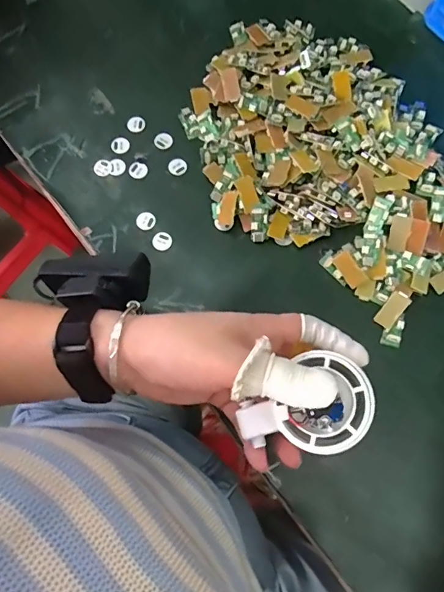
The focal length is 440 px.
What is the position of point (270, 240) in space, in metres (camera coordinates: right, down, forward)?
(0.043, -0.049, 0.385)

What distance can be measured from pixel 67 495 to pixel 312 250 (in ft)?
0.86

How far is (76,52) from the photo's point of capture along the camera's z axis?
46.3 cm

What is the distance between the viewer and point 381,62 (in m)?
0.45

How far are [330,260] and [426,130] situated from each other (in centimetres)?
17.4

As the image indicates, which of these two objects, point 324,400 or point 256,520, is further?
point 256,520

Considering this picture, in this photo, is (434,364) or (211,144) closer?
(434,364)

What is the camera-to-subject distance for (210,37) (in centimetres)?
46.5

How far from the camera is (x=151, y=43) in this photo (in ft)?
1.51

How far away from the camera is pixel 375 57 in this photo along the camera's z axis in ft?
1.49

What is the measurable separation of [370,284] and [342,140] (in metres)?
0.14

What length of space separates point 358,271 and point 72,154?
11.28 inches

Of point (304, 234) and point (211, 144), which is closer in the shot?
point (304, 234)

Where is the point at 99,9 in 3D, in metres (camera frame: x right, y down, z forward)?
(-0.133, -0.311, 0.476)

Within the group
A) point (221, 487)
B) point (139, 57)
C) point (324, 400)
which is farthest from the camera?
point (139, 57)

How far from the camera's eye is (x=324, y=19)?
1.567 ft

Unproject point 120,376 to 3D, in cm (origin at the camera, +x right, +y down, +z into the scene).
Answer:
(-6.2, 4.9, 26.7)

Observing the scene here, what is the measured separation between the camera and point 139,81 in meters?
0.45

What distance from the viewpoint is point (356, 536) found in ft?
1.05

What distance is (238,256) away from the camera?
38.6cm

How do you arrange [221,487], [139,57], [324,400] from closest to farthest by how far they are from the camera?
[324,400]
[221,487]
[139,57]

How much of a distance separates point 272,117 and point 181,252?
0.15 meters

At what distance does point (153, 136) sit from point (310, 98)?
0.16 metres
